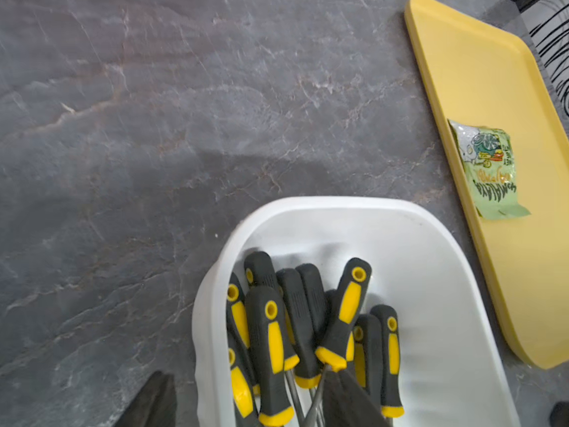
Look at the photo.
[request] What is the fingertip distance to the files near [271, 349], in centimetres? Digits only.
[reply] 7.7
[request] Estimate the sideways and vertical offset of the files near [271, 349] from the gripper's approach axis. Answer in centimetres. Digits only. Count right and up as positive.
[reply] [1.1, -5.2]
